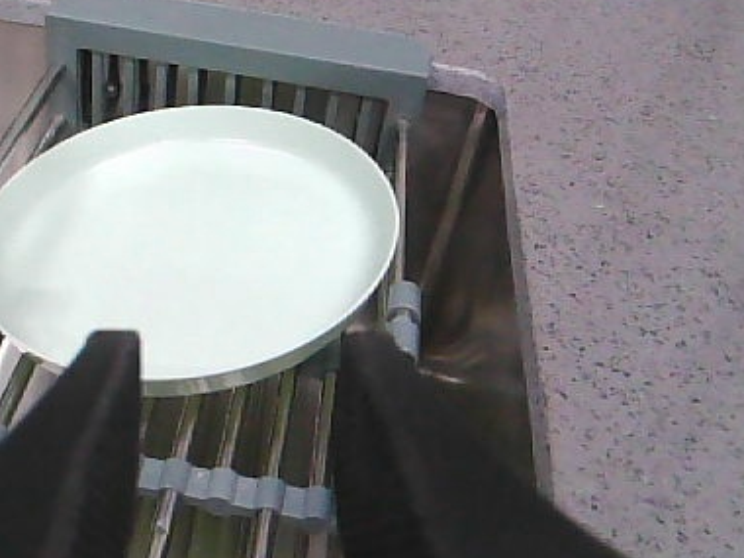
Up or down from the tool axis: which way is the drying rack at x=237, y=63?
You'd move down.
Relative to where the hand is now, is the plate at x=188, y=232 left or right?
Left, as far as I can tell.
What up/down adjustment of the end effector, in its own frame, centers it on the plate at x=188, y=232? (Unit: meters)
Go 0.119 meters down.
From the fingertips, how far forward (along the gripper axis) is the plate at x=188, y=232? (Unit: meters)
0.298 meters from the fingertips.
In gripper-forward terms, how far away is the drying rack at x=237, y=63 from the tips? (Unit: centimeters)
36.8 centimeters forward.
